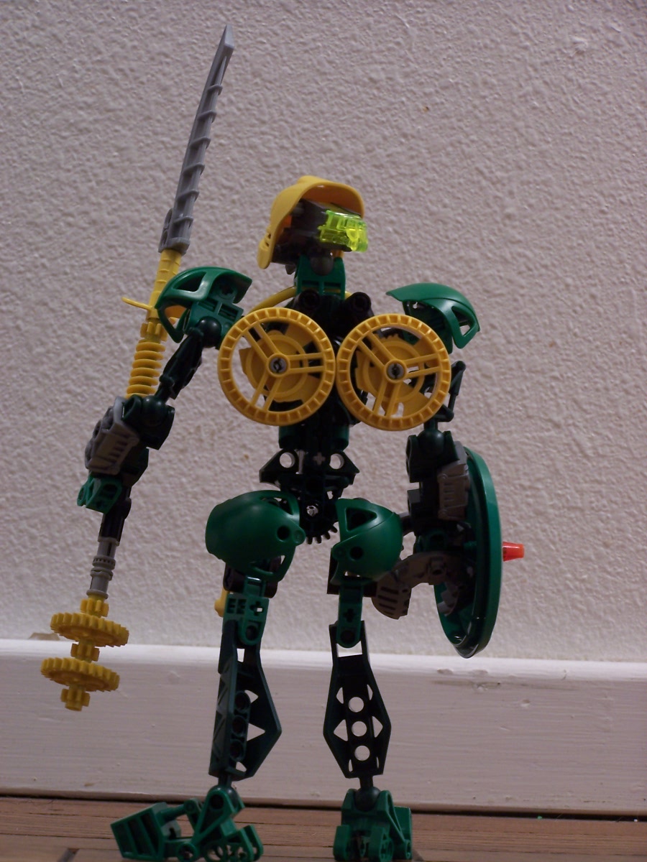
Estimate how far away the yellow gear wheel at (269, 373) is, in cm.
92.0
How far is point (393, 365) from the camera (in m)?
0.92
